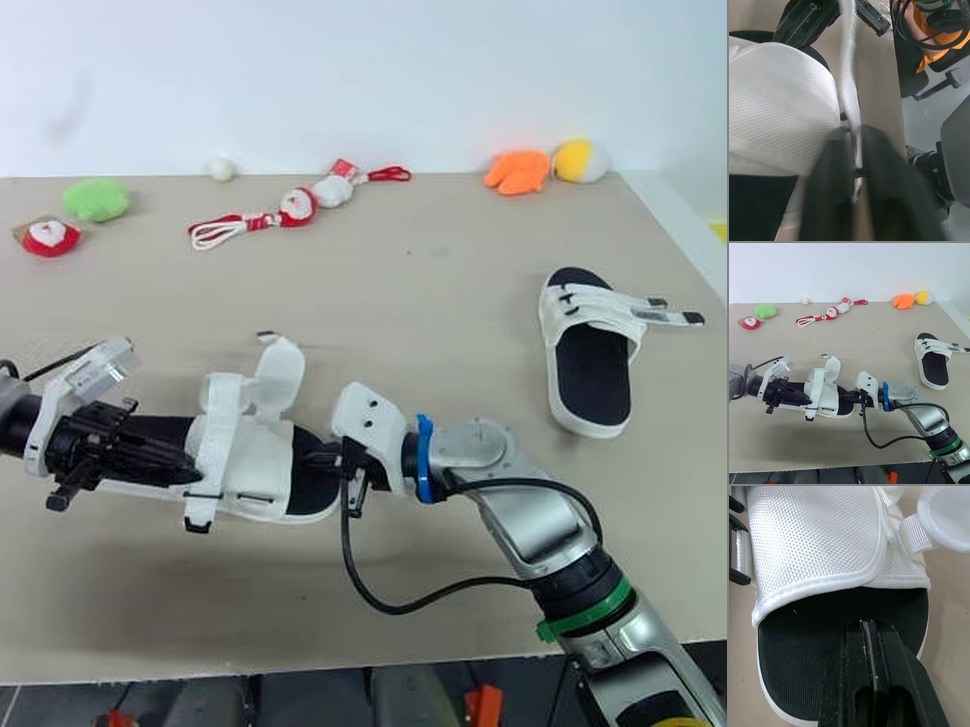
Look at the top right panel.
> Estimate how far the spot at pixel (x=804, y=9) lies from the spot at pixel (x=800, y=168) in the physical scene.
0.118 metres
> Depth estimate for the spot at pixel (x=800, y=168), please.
0.084 metres
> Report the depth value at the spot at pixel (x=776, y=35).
0.147 metres
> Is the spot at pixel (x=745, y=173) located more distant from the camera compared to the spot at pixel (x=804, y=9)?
no
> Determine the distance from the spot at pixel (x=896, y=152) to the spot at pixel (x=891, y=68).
0.260 metres
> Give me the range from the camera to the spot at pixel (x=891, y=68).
0.316 metres
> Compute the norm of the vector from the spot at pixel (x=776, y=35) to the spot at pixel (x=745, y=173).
0.108 metres
